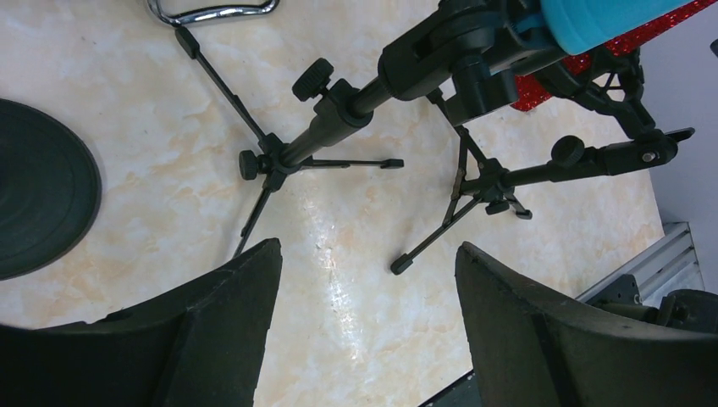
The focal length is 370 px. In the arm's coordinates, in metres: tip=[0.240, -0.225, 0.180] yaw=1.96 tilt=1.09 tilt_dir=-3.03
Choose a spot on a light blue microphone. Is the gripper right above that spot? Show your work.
Light blue microphone: at (584, 21)
Where the gripper would land: (268, 255)
Offset right in the picture: about 0.043 m
Offset up in the picture: about 0.073 m
Picture right, in the arm's axes = (cos(yaw), sin(yaw)) = (cos(1.96), sin(1.96)) = (-0.379, 0.925)
Picture up, in the arm's axes = (-sin(yaw), cos(yaw)) = (-0.925, -0.379)
Move = offset right * picture right + offset up * picture up = 0.043 * (-0.379, 0.925) + 0.073 * (-0.925, -0.379) = (-0.084, 0.012) m
New position = tip + move = (0.240, -0.225) + (-0.084, 0.012) = (0.156, -0.213) m
Length of the move = sqrt((-0.084)^2 + 0.012^2) = 0.085 m
Lined up (within 0.02 m)? 0.085 >= 0.02, so no
